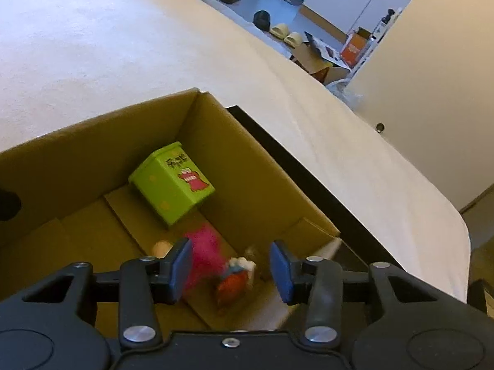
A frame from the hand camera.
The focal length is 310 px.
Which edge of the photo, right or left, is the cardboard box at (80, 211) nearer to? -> Left
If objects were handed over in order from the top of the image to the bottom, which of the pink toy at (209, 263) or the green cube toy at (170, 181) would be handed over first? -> The green cube toy
